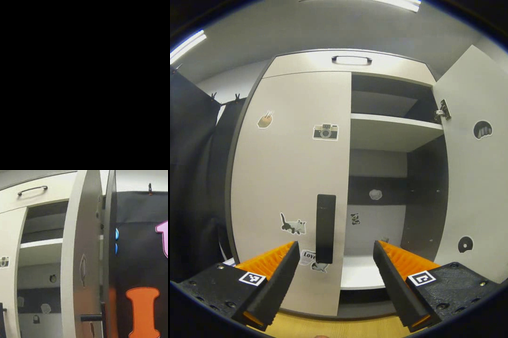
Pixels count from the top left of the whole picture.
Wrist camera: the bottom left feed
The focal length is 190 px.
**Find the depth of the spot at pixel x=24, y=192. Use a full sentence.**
From where the picture was taken, the spot at pixel x=24, y=192 is about 32.6 centimetres away.

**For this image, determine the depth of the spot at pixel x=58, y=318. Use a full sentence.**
The spot at pixel x=58, y=318 appears at a camera distance of 40.4 centimetres.

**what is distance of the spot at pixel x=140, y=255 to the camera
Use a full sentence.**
The spot at pixel x=140, y=255 has a depth from the camera of 47.3 centimetres.

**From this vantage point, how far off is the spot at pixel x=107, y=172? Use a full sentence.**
The spot at pixel x=107, y=172 has a depth from the camera of 30.5 centimetres.

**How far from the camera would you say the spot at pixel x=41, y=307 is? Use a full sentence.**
Relative to the camera, the spot at pixel x=41, y=307 sits at a depth of 42.0 centimetres.

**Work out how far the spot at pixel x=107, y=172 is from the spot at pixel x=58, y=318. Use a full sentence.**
A string stretched from the spot at pixel x=107, y=172 to the spot at pixel x=58, y=318 would measure 36.5 centimetres.

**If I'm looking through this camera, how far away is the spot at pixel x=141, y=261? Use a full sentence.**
The spot at pixel x=141, y=261 lies at roughly 46.7 centimetres from the camera.

